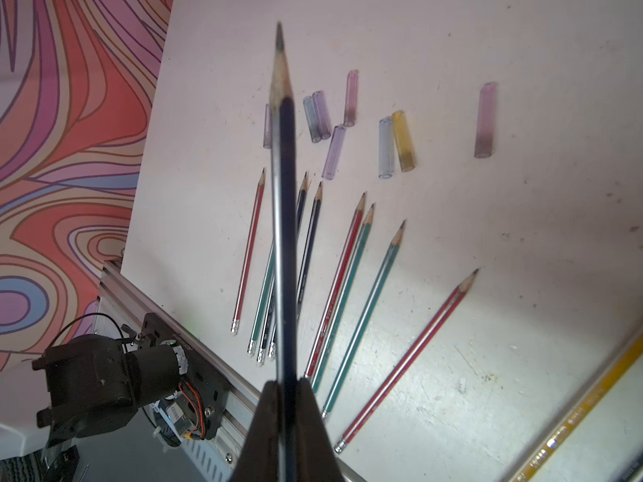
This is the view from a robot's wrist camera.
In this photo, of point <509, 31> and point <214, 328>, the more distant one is point <214, 328>.
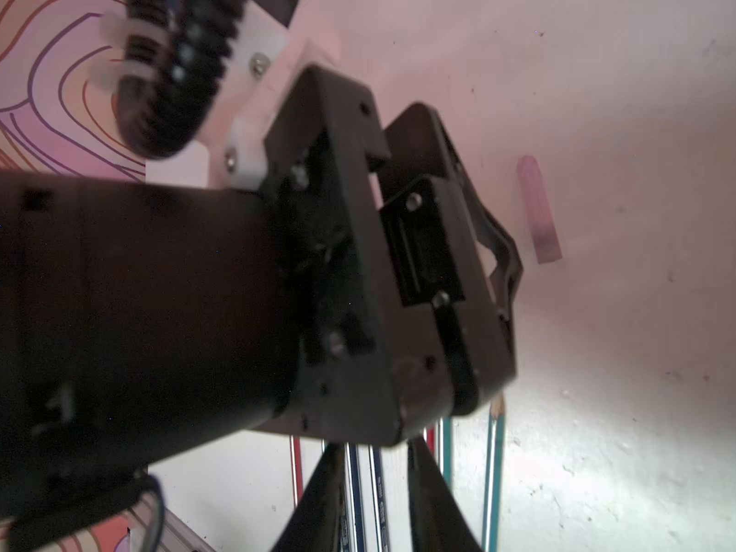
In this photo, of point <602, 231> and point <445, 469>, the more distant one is point <602, 231>.
